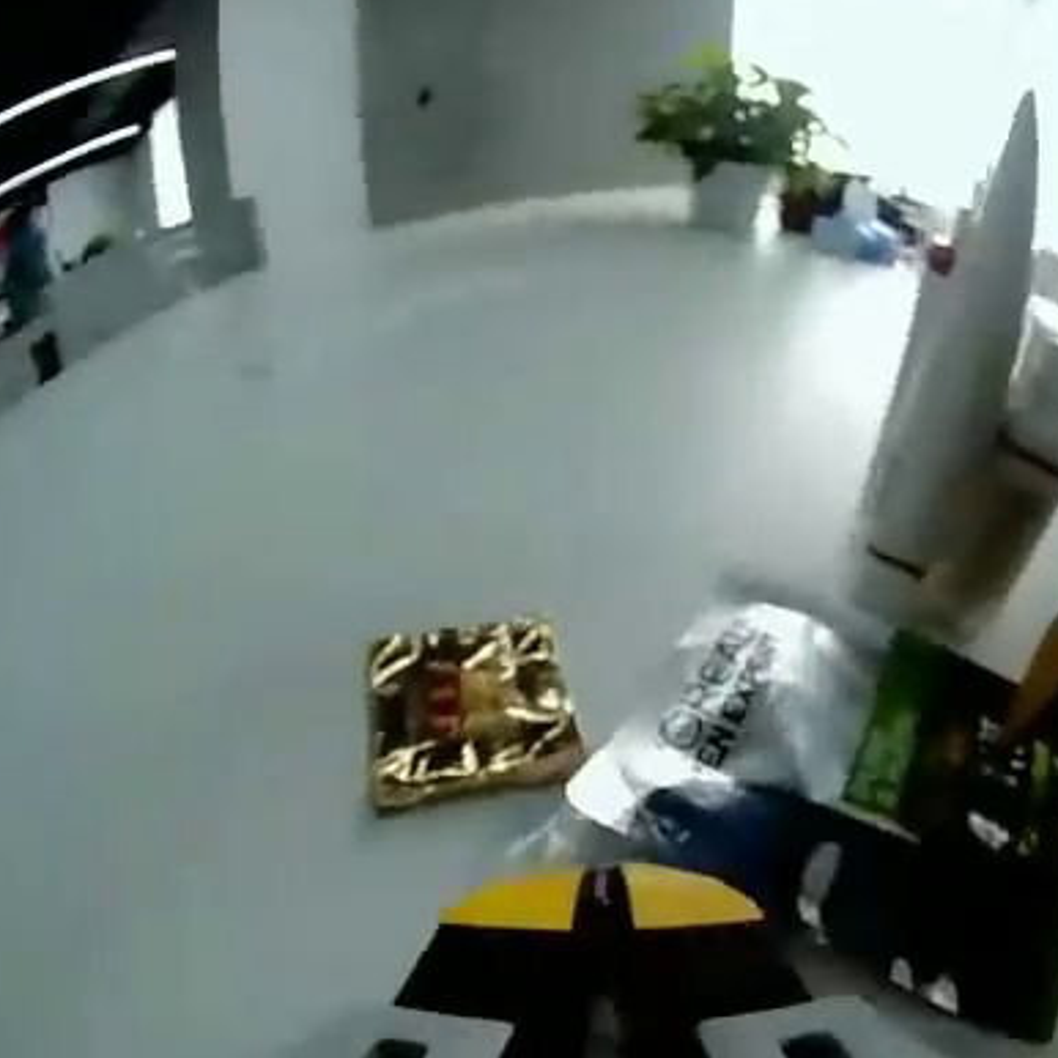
Operator: Always grabbing the leftmost remaining item in view, which of the pouch or the gold sachet @ (464, 708) gets picked second?
1. the gold sachet
2. the pouch
Robot: 2
Operator: Starting at the middle of the photo, does the path to the pouch head towards or away from the left border?
1. towards
2. away from
Robot: 2
Operator: Interpolating halfway from the gold sachet @ (464, 708) toward the tall white tube, is the new point to the right or left of where you started?
1. left
2. right
Robot: 2
Operator: Tapping the tall white tube on its left edge sends it which way, toward the centre or away from the centre of the image?
1. away from the centre
2. toward the centre
Robot: 1
Operator: If this photo were flipped upside down, would the tall white tube appear below the pouch?
1. yes
2. no
Robot: 1
